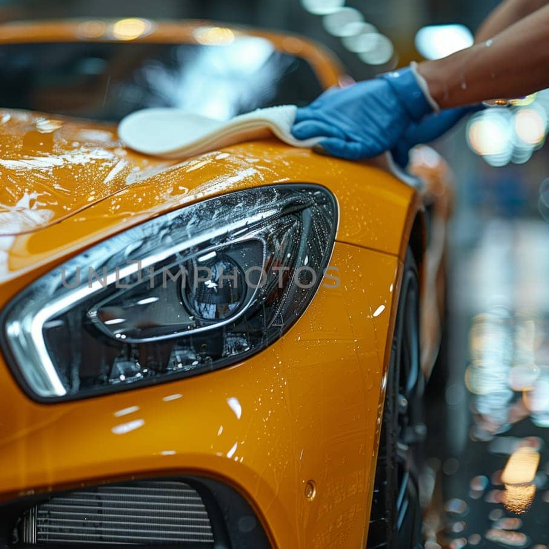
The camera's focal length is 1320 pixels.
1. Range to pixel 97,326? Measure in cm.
170.2 cm
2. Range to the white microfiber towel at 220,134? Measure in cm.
212.5 cm
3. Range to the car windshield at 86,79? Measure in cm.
294.5 cm
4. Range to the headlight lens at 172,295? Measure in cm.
174.9 cm
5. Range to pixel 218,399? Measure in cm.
169.3 cm
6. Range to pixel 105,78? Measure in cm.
293.9 cm
